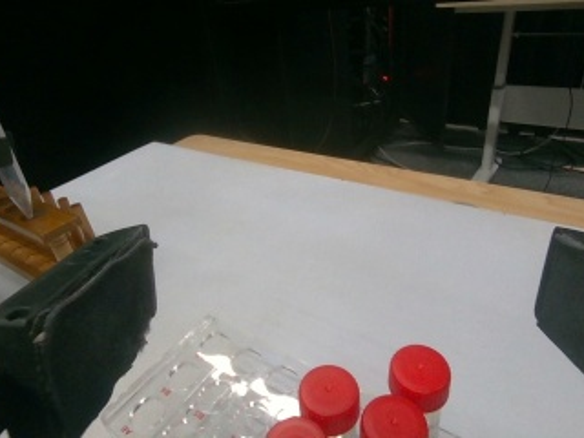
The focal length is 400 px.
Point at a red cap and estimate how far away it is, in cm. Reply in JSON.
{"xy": [418, 376], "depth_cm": 13.5}
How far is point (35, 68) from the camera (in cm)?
107.2
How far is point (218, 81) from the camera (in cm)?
165.4
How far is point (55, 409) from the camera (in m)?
0.059
